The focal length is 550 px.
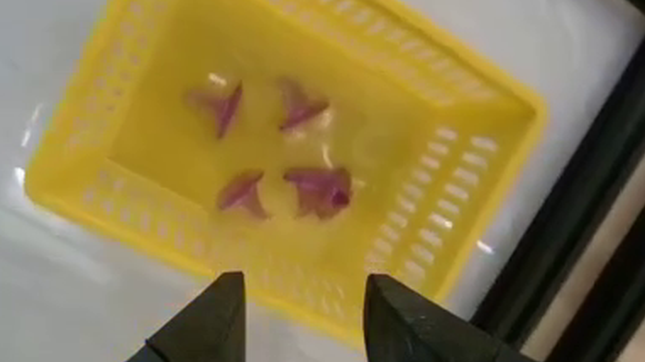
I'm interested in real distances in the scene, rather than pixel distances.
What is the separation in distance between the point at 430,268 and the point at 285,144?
0.079m

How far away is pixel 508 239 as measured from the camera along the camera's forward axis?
28.0cm

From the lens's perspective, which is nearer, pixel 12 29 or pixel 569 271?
pixel 12 29

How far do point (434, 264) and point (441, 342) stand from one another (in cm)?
14.3

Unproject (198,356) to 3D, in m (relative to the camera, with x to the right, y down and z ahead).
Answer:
(-0.016, 0.023, 0.069)

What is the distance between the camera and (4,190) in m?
0.213

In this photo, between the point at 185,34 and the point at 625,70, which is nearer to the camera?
the point at 185,34

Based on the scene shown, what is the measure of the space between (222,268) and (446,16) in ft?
0.490

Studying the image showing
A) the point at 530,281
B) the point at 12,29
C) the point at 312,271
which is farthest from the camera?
the point at 530,281

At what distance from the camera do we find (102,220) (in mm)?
173

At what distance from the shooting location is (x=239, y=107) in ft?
0.757

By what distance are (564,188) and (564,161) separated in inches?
0.55

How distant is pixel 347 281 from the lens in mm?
249

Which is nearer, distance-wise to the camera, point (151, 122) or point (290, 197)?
point (151, 122)

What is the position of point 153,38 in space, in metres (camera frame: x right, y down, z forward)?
(-0.067, -0.057, 0.216)

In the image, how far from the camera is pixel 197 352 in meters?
0.070

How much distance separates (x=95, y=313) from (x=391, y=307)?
182mm

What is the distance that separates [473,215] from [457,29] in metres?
0.092

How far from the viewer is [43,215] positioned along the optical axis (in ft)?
0.716

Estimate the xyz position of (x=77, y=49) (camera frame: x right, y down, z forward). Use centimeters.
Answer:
(-9.8, -5.2, 21.3)

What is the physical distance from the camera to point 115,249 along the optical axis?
0.229m

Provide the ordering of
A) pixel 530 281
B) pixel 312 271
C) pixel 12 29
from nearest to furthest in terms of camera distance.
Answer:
pixel 12 29 → pixel 312 271 → pixel 530 281

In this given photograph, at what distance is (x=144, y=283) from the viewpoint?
23.5 centimetres
